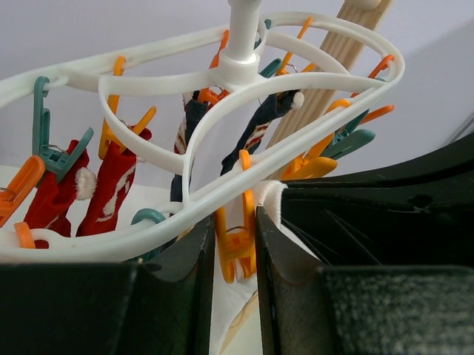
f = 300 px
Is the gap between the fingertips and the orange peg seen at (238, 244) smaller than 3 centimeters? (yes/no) Yes
